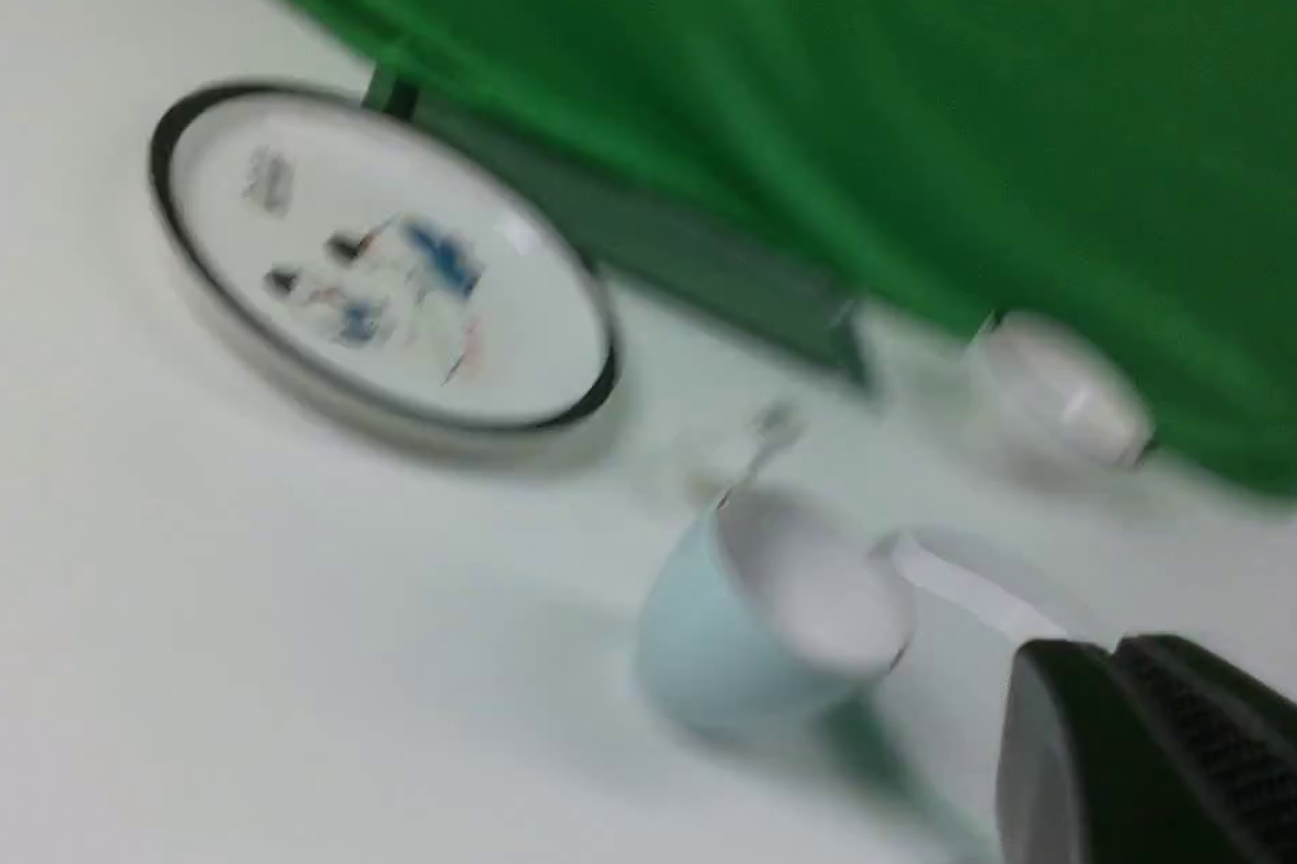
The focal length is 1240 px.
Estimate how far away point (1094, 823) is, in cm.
9.2
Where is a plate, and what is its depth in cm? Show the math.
Location: (407, 297)
Endpoints: (152, 137), (600, 406)
Span in the image = sqrt((600 - 152)^2 + (406 - 137)^2) = 523 px
Actual span: about 18.2 cm
Depth = focal length * actual span / span in the image = 1240 * 18.2 / 523 = 43.2 cm
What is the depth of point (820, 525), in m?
0.424
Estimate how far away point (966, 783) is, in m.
0.448
